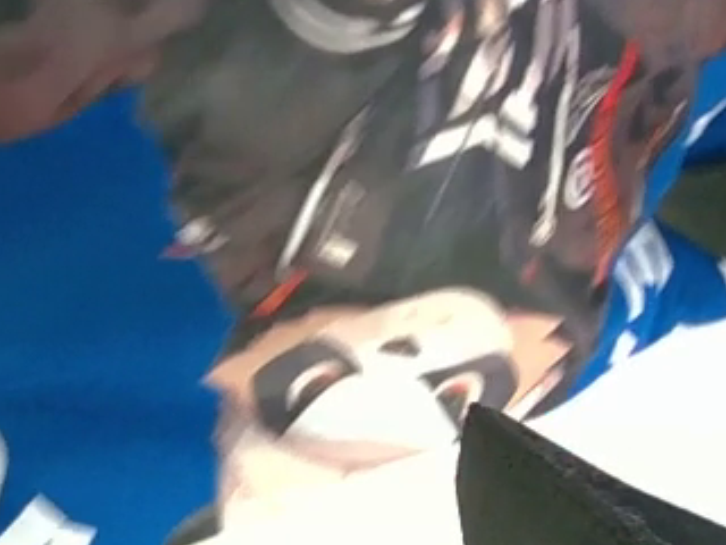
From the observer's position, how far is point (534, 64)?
0.587ft

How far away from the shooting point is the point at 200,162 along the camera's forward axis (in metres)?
0.149

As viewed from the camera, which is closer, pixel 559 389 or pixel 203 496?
pixel 203 496

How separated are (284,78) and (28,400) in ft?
0.214

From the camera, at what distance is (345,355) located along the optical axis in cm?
18.3

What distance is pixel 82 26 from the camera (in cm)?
12.9

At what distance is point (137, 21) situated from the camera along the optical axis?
133mm

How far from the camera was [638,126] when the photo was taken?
8.23 inches

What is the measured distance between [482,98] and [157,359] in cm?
7.1

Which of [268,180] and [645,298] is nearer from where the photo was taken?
[268,180]

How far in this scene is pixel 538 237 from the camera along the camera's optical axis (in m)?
0.199

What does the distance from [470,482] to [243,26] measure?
7.4cm

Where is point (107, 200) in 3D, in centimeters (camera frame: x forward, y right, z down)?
(14.3, -3.8, -1.1)

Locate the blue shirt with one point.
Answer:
(110,280)

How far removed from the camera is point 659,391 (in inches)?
13.46

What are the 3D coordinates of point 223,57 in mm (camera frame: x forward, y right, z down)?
(143, -21, -31)

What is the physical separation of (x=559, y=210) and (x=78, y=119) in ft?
0.327

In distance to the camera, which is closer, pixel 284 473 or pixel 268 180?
pixel 268 180
